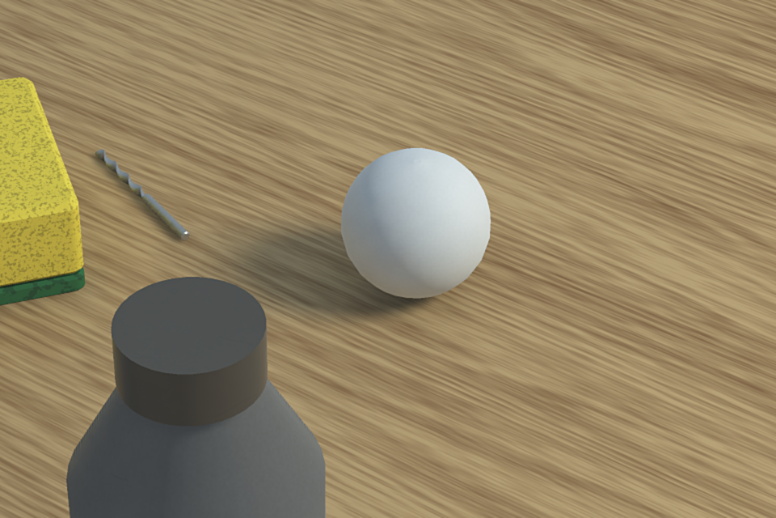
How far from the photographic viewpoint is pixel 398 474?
582 mm

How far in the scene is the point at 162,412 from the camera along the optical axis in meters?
0.425

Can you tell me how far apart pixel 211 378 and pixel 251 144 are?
0.948 feet

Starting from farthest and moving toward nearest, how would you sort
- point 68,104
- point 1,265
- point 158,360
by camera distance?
1. point 68,104
2. point 1,265
3. point 158,360

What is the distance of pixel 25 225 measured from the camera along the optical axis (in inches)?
24.46

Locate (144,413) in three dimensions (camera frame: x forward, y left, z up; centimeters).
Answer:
(42.7, 4.7, -3.0)

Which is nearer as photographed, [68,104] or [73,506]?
[73,506]

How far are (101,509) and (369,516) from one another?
0.468 ft

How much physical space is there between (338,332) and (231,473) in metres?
0.199

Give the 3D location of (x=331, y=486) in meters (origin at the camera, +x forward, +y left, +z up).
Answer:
(0.578, 0.015, -0.059)

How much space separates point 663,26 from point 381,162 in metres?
0.176

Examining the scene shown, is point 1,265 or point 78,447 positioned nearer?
point 78,447

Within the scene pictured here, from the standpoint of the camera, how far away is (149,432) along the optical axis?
0.430 metres

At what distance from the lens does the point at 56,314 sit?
24.93 inches

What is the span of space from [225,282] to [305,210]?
0.235 m

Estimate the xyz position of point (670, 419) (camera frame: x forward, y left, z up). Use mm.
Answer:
(601, -76, -43)

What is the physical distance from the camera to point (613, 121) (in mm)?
716

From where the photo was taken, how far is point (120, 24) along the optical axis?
0.759 meters

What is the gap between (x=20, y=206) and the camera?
0.621 metres

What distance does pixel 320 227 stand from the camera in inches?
26.30

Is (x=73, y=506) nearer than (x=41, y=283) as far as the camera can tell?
Yes

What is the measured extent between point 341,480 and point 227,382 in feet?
0.533

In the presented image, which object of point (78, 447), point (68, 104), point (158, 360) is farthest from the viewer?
point (68, 104)
